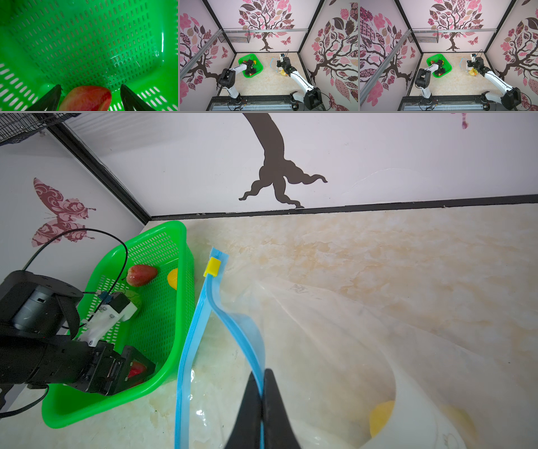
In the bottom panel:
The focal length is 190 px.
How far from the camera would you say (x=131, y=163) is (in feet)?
1.954

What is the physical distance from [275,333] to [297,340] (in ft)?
0.137

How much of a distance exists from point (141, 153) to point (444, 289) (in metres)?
0.776

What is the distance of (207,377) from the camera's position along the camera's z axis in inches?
13.55

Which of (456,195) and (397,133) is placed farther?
(456,195)

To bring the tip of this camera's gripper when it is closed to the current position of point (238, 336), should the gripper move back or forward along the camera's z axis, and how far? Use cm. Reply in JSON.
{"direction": "back", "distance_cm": 1.8}

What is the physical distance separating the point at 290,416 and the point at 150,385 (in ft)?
0.700

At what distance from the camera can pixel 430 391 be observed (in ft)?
0.792

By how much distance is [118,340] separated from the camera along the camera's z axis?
429 mm

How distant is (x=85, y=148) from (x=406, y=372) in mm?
952

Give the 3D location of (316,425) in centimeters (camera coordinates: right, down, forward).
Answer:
(7.6, 19.8, 26.0)

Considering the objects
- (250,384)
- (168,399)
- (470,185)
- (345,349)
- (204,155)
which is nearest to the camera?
(250,384)

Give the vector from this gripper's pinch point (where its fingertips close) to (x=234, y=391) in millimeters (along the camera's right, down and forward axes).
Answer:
(-44, 138, 222)

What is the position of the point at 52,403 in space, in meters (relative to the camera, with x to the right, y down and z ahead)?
(-0.342, 0.202, 0.310)

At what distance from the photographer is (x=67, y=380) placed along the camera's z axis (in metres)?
0.264

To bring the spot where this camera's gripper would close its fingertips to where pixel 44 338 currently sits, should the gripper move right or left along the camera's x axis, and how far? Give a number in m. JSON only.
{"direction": "left", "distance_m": 0.283}

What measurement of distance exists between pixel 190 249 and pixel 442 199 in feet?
2.049

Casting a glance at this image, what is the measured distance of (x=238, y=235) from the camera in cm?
52.3

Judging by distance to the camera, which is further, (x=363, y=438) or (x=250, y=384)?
(x=363, y=438)

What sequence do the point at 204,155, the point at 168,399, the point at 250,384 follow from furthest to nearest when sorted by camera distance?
the point at 204,155
the point at 168,399
the point at 250,384

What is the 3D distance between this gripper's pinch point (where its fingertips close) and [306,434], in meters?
0.236

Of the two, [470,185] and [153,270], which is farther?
[153,270]

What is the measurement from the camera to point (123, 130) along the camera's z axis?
1.681 feet

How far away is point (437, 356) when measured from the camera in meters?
0.257

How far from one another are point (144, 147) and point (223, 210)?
0.867 feet

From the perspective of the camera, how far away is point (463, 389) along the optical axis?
234mm

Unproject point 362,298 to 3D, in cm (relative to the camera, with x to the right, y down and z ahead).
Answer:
(17.7, 4.3, 33.0)
